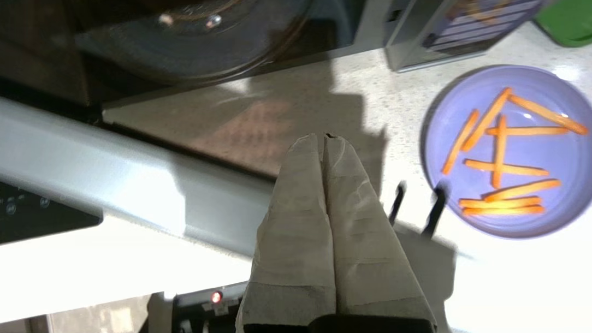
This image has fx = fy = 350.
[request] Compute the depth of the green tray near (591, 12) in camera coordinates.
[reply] 16.4 inches
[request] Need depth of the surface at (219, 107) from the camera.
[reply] 17.0 inches
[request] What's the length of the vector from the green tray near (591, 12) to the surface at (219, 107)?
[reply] 17.7 inches
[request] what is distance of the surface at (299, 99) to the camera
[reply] 16.6 inches
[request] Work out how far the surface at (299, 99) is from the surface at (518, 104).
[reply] 10.0 inches
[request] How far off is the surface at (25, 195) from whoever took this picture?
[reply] 17.2 inches
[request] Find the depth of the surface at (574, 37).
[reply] 16.5 inches
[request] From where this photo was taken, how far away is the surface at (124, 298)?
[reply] 17.0 inches
